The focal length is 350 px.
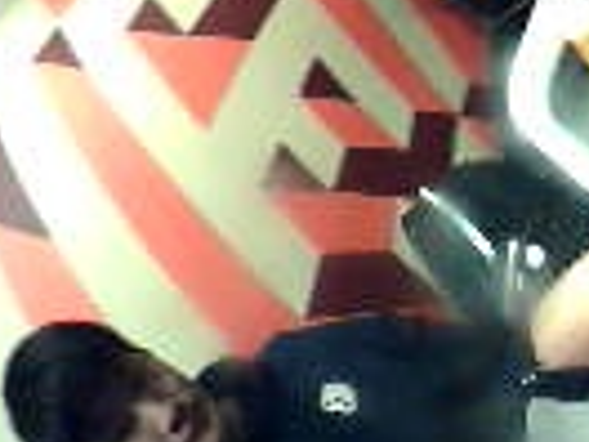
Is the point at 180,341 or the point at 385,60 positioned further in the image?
the point at 385,60

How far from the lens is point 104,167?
1.236m

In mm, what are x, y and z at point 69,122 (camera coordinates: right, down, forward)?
(-917, -336, 1241)

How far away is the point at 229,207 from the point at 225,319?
403 mm

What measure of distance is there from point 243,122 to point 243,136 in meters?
0.065

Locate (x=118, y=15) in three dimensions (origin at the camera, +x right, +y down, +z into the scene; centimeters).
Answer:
(-88.9, -91.5, 138.5)

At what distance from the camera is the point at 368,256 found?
139.5 centimetres

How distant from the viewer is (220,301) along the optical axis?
1208 mm

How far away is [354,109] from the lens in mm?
1607

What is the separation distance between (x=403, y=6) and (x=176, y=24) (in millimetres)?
1420

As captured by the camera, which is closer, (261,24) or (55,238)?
(55,238)

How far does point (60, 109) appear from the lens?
1241 mm

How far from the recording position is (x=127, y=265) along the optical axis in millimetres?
1159

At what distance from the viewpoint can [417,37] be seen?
1.823m

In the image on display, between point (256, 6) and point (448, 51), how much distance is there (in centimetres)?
124.7

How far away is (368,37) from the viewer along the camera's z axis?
5.634ft

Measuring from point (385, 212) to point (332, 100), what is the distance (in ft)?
1.955

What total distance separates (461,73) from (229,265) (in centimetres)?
175.9

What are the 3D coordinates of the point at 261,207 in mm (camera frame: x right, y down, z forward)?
(-129, -49, 1355)

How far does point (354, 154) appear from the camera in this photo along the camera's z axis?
153.8cm

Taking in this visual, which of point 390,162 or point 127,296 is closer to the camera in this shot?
point 127,296
